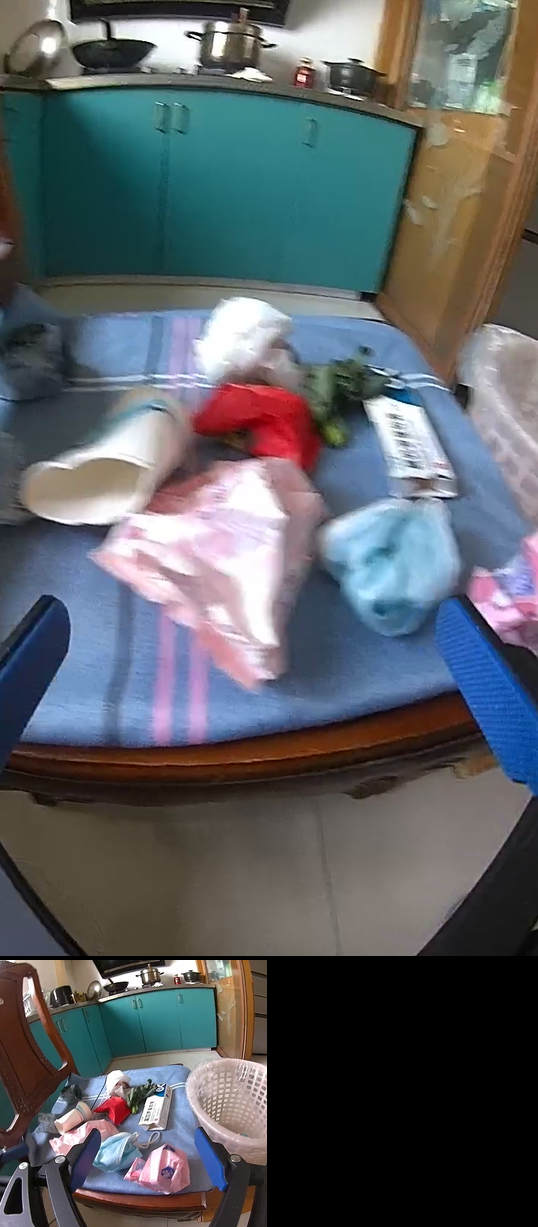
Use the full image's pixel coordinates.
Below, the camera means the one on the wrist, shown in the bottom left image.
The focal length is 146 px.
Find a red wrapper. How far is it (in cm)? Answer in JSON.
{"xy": [115, 1110], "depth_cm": 30.9}
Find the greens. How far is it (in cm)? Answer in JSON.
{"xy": [139, 1094], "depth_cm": 33.8}
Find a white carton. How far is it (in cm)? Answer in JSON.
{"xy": [157, 1110], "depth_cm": 28.7}
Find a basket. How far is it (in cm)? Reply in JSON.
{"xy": [245, 1108], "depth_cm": 38.1}
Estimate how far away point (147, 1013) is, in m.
1.375
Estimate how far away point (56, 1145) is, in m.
0.211
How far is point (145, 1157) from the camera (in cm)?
22.9
